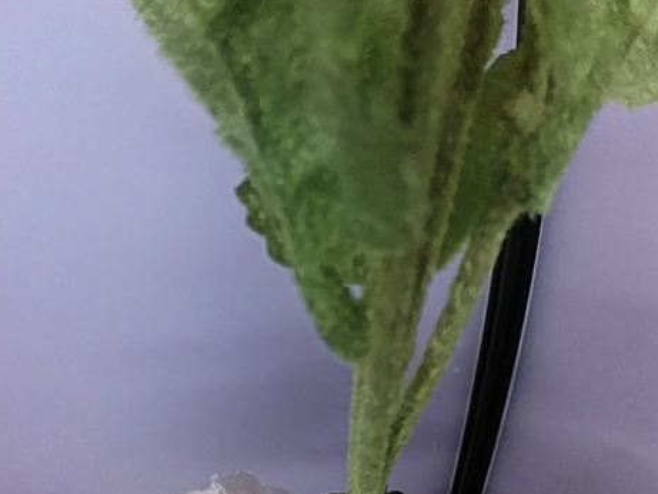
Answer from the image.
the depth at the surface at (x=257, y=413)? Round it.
48 centimetres
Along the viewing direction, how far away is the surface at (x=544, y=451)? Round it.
42 centimetres
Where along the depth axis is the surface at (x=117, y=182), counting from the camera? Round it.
38 centimetres
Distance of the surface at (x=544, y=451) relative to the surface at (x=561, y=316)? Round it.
14 centimetres
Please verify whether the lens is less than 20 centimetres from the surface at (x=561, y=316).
no
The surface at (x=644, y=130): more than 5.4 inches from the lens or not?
yes
